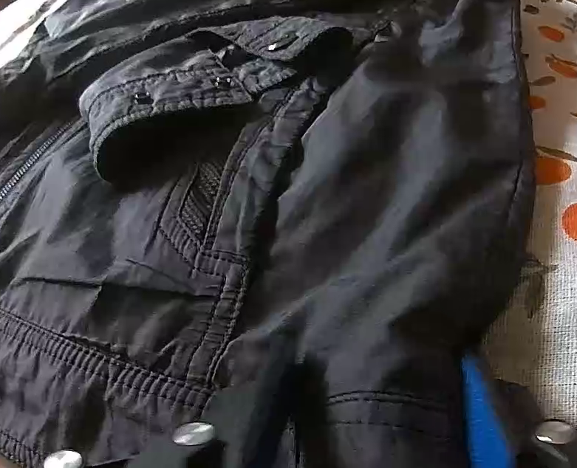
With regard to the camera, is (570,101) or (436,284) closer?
(436,284)

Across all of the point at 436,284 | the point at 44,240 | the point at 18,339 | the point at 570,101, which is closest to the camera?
the point at 436,284

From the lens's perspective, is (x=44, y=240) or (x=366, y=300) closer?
(x=366, y=300)

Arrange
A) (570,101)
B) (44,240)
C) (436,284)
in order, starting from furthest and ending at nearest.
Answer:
1. (570,101)
2. (44,240)
3. (436,284)

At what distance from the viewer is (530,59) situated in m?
0.241

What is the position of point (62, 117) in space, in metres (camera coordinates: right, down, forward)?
(-0.158, -0.078, 0.278)

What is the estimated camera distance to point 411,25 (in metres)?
0.250

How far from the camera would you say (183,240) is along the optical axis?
159mm

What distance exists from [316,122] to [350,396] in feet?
0.379

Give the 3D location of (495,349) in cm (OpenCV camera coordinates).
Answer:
(5.3, 3.1, 10.8)

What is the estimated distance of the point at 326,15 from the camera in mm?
288

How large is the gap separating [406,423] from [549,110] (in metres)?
0.182

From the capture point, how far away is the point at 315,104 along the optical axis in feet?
0.625

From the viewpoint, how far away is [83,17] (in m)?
0.421

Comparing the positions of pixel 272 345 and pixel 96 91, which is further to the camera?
pixel 96 91

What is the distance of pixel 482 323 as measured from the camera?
0.365 feet

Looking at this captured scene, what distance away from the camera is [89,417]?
5.00 inches

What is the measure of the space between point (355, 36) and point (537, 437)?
0.770 ft

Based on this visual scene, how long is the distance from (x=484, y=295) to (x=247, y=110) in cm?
13.4

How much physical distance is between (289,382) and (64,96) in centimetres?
26.9

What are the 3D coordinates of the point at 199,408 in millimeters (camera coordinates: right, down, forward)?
(-27, 49, 122)

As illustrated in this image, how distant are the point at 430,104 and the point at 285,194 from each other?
0.224ft

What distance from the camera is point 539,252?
0.122 metres
